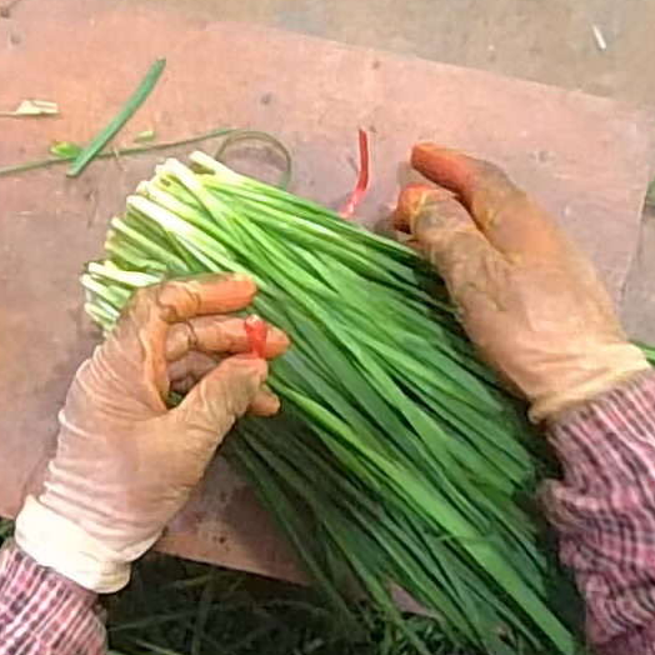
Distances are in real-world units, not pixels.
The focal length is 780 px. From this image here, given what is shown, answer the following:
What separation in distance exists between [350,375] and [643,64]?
0.554m

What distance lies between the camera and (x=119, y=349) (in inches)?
13.36

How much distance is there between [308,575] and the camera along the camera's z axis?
0.470 m

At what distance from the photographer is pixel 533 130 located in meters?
0.479

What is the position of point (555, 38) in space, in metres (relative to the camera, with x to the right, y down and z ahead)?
(0.218, -0.278, 0.766)

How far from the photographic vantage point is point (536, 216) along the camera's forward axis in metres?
0.375

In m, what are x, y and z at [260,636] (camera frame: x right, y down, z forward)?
(-0.052, 0.236, 0.600)

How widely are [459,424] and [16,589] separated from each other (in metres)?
0.222

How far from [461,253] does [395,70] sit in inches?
6.26

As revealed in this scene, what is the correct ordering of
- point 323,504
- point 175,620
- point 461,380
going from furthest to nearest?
point 175,620 → point 323,504 → point 461,380

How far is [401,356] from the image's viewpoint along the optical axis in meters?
0.393

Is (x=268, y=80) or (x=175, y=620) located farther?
(x=175, y=620)

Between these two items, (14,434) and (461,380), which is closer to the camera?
(461,380)

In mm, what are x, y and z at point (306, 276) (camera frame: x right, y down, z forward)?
(-11, -25, 387)

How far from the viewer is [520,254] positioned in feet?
1.190

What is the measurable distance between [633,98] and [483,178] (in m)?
0.462

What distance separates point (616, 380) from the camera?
338 millimetres

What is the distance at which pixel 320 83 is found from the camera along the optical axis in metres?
0.472

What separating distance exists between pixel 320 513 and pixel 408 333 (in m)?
0.120

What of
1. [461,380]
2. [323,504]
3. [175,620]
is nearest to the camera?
[461,380]

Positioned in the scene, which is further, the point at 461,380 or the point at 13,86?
the point at 13,86

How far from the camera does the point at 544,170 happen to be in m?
0.480

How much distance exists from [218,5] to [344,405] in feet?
1.622
